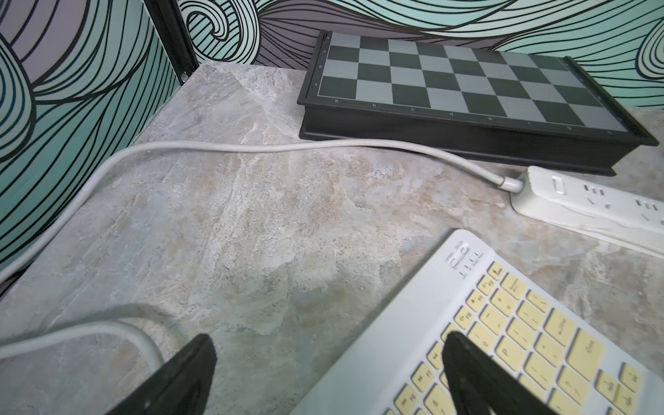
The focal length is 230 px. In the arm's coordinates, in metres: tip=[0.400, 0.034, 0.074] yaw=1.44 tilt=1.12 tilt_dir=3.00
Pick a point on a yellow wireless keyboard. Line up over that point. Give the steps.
Yellow wireless keyboard: pixel (469, 294)
Where the gripper would land: (325, 364)
Error right in the image ≈ 0.109 m
Error up in the image ≈ 0.043 m
Image right, in the arm's axes = (cos(yaw), sin(yaw)) = (cos(1.44), sin(1.44)) = (0.130, 0.991)
Image up, in the arm's axes = (-sin(yaw), cos(yaw)) = (-0.991, 0.130)
Move = error right · image right + error up · image up = 0.109 · (0.130, 0.991) + 0.043 · (-0.991, 0.130) = (-0.028, 0.114) m
New position = tip + move = (0.400, 0.034) + (-0.028, 0.114) = (0.372, 0.148) m
Length of the move = √((-0.028)² + 0.114²) = 0.117 m
Already lined up (within 0.02 m)? 0.117 ≥ 0.02, so no
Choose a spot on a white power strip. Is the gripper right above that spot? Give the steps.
White power strip: pixel (545, 193)
Where the gripper would land: (325, 364)
Error right in the image ≈ 0.197 m
Error up in the image ≈ 0.120 m
Image right, in the arm's axes = (cos(yaw), sin(yaw)) = (cos(1.44), sin(1.44)) = (0.130, 0.991)
Image up, in the arm's axes = (-sin(yaw), cos(yaw)) = (-0.991, 0.130)
Move = error right · image right + error up · image up = 0.197 · (0.130, 0.991) + 0.120 · (-0.991, 0.130) = (-0.093, 0.211) m
New position = tip + move = (0.400, 0.034) + (-0.093, 0.211) = (0.307, 0.245) m
Length of the move = √((-0.093)² + 0.211²) = 0.231 m
Lined up (within 0.02 m)? 0.231 ≥ 0.02, so no
